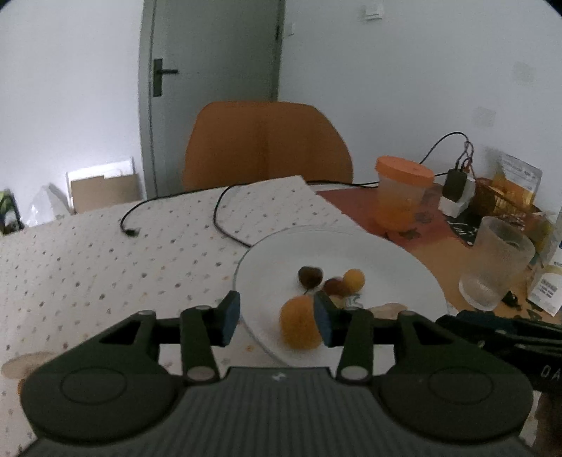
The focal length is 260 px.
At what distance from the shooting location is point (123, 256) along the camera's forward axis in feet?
0.94

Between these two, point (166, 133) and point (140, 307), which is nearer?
point (140, 307)

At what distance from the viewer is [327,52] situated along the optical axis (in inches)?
40.90

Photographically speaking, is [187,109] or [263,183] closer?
[263,183]

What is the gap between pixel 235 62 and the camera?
4.361 ft

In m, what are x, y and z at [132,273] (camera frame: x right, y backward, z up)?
(-0.168, -0.264, -0.044)

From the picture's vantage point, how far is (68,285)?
0.757ft

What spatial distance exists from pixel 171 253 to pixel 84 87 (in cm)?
147.1

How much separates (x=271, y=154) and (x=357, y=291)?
0.54m

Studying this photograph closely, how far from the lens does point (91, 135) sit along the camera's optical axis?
3.796 feet

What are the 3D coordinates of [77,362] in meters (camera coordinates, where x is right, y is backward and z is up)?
(-0.057, -0.051, -0.036)

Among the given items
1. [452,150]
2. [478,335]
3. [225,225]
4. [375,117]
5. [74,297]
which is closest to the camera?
[478,335]

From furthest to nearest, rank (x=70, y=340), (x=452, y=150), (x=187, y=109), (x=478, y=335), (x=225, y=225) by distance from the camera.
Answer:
1. (x=187, y=109)
2. (x=452, y=150)
3. (x=225, y=225)
4. (x=70, y=340)
5. (x=478, y=335)

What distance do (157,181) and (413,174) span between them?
59.66 inches

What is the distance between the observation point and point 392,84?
0.79 meters

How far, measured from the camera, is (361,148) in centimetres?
103.6

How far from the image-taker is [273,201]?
446 mm

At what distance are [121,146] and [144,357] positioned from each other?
1.63 metres

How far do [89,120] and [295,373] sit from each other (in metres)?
1.68

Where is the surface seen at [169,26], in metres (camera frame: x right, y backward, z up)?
(-0.621, -1.029, 1.187)

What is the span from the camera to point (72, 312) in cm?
20.1

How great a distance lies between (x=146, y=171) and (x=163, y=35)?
843mm

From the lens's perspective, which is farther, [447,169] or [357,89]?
[357,89]
